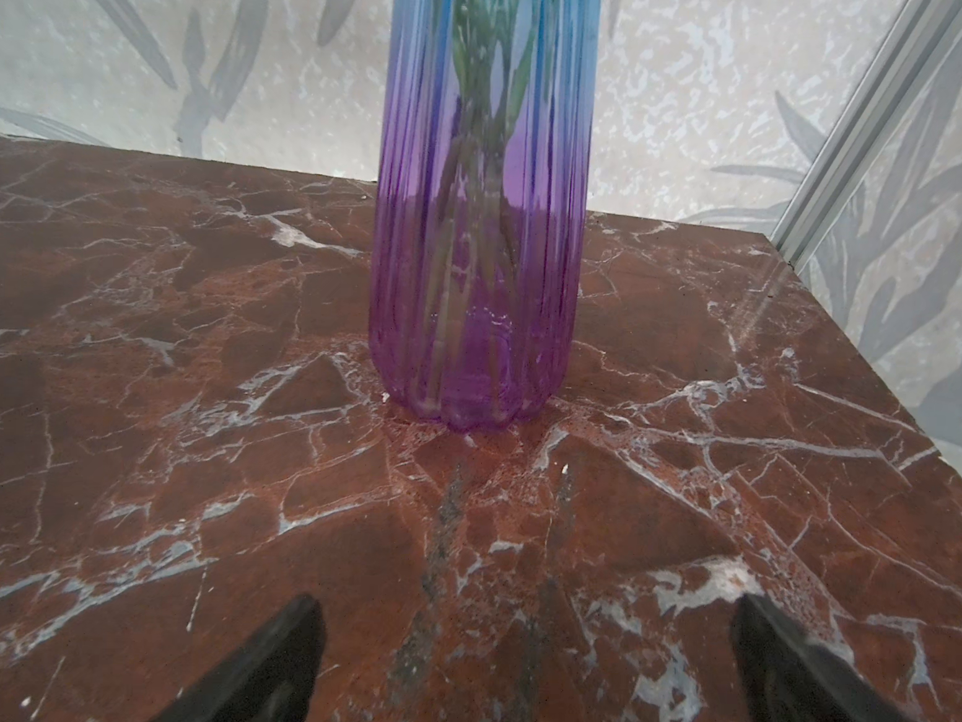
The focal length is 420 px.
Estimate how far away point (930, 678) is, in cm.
17.4
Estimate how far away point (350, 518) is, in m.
0.182
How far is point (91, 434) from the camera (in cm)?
18.9
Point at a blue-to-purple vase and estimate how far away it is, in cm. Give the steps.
Location: (478, 258)
Endpoints: (376, 203), (582, 219)
Size in the image = √((582 - 376)² + (219 - 203)²) = 207 px
Real size ≈ 8.5 cm
Distance = focal length · real size / size in the image = 420 · 8.5 / 207 = 17.2 cm
